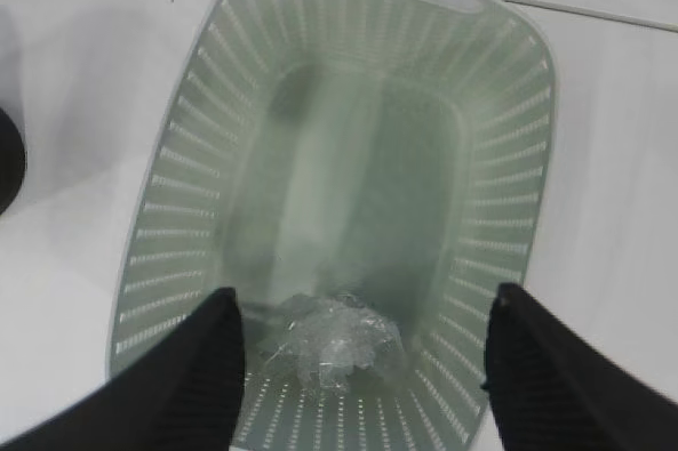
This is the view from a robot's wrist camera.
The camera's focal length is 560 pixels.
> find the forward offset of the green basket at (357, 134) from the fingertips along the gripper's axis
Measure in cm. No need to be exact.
20 centimetres.
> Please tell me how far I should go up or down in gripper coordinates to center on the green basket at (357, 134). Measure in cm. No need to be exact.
3 centimetres down.
